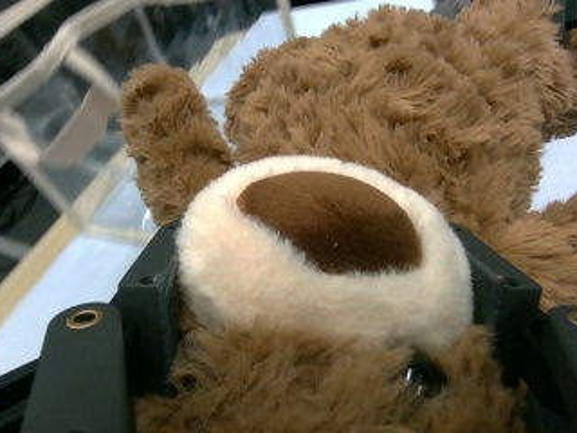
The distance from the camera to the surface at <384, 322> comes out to 7 cm.
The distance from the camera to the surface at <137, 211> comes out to 44 cm.
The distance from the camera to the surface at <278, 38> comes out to 61 cm.
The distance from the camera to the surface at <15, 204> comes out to 207 cm.
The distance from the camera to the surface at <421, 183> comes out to 12 cm.
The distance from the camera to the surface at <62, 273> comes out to 41 cm.
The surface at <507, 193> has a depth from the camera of 12 cm.
